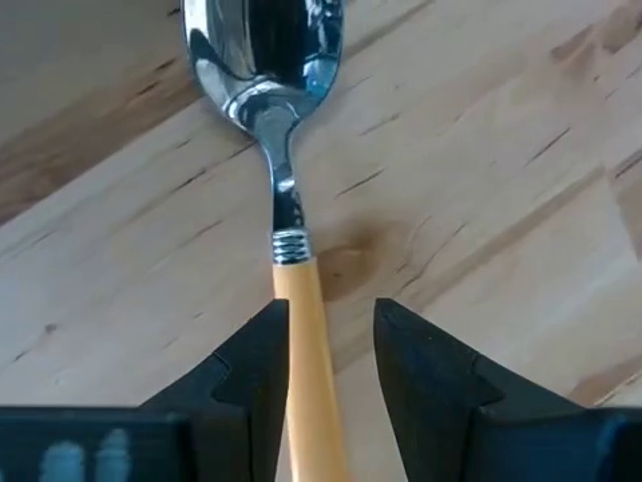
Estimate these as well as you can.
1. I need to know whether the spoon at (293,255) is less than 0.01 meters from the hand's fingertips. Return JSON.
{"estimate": false}
